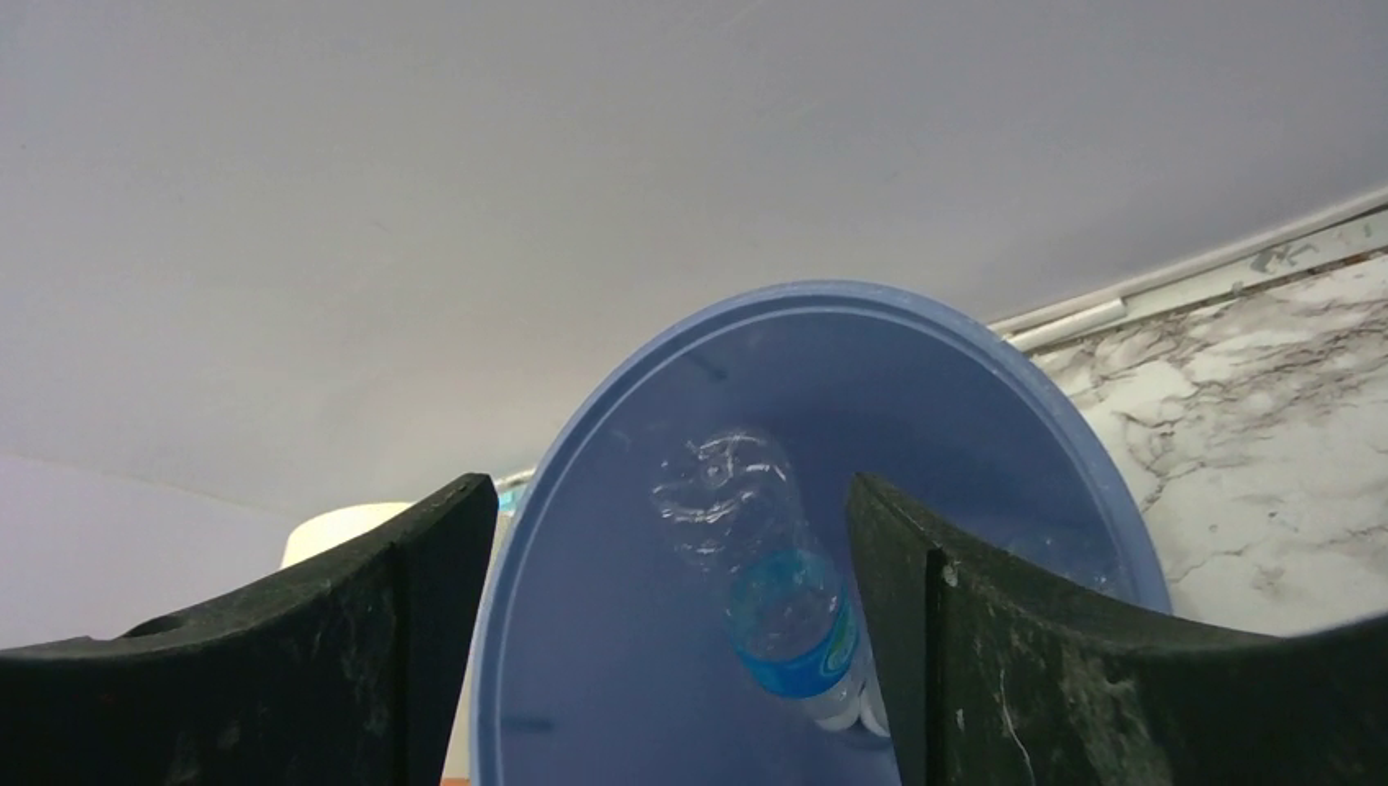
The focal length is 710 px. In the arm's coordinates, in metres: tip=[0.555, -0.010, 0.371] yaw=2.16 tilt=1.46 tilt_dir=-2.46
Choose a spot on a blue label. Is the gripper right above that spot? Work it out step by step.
Blue label: at (797, 632)
Going straight down, the gripper lands at: (1079, 691)
Offset right in the image ≈ -0.085 m
Offset up in the image ≈ 0.018 m
Image right, in the arm's axes = (cos(yaw), sin(yaw)) = (cos(2.16), sin(2.16)) = (-0.556, 0.831)
Image up, in the arm's axes = (-sin(yaw), cos(yaw)) = (-0.831, -0.556)
Move = offset right * image right + offset up * image up = -0.085 * (-0.556, 0.831) + 0.018 * (-0.831, -0.556) = (0.032, -0.081) m
Goal = tip + move = (0.555, -0.010) + (0.032, -0.081) = (0.587, -0.091) m
Distance to move = sqrt(0.032^2 + (-0.081)^2) = 0.087 m
Lined up (within 0.02 m)? 0.087 >= 0.02, so no
